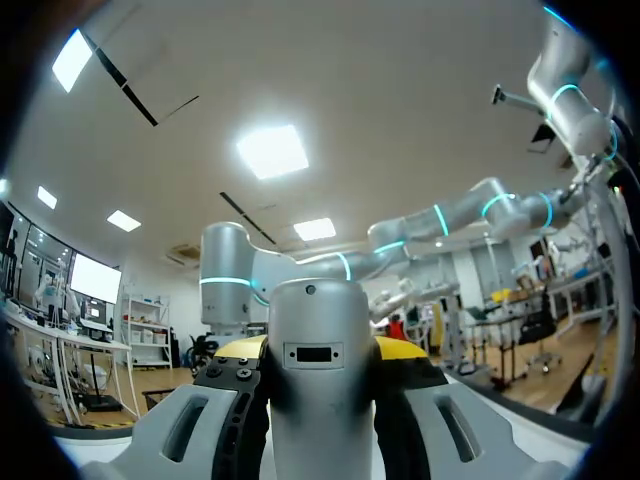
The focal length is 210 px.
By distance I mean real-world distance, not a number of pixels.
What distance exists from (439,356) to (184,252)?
219.30 inches

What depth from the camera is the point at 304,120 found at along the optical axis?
1668mm

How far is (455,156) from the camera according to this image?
6.918 feet

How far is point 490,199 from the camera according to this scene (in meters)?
0.47

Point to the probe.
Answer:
[316, 310]

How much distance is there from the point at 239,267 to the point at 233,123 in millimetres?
1796

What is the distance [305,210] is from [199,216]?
1.62 metres

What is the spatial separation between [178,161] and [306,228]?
226.4cm

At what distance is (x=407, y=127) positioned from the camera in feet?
5.81

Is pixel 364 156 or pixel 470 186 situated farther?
pixel 470 186

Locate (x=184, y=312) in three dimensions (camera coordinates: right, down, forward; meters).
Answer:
(-3.532, 1.637, 4.308)

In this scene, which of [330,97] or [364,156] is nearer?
[330,97]

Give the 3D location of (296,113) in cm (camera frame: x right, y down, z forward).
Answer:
(-25.0, -117.5, 158.2)

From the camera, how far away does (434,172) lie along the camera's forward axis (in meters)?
2.41

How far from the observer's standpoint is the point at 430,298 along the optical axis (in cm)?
186.0

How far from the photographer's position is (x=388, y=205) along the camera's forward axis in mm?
3105

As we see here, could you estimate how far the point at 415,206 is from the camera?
10.322 ft

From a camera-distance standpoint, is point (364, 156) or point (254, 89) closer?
point (254, 89)
